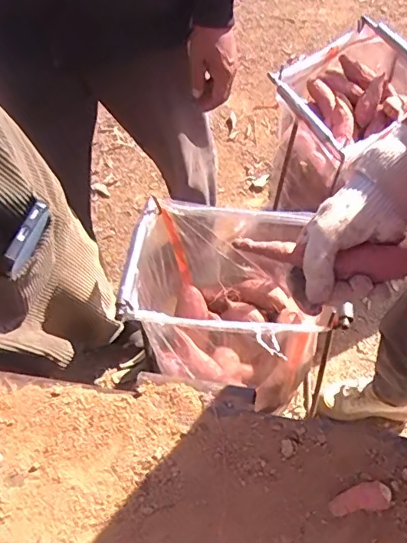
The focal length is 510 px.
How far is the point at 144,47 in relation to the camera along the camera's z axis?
96.2 centimetres

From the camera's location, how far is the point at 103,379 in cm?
129.2

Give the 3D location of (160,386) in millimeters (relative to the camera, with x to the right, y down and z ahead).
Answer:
(-34, 94, 411)

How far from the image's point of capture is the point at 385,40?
0.989 metres

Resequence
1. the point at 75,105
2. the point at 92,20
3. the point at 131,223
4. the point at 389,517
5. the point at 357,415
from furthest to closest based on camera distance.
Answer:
1. the point at 131,223
2. the point at 357,415
3. the point at 75,105
4. the point at 92,20
5. the point at 389,517

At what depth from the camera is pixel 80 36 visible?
833 millimetres

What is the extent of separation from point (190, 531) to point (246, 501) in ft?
0.142

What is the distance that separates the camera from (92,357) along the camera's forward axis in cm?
126.6

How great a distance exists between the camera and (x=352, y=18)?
2.149 metres

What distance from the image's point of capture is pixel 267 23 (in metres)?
2.108

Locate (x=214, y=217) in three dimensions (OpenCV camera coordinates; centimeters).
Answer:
(1.9, -8.5, 81.5)

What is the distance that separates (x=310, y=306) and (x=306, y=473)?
0.143 metres

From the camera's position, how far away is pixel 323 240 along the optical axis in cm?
42.2

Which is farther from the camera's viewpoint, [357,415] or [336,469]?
[357,415]

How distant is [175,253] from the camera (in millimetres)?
899

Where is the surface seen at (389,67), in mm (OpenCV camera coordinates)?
(367, -400, 1000)

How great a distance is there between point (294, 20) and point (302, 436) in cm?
210.7

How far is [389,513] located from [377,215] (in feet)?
0.756

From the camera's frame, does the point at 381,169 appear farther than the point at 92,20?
No

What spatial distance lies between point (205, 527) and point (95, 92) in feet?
2.654

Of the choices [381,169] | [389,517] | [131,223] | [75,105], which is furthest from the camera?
[131,223]

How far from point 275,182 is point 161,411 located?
81.2 cm

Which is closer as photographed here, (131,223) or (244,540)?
(244,540)
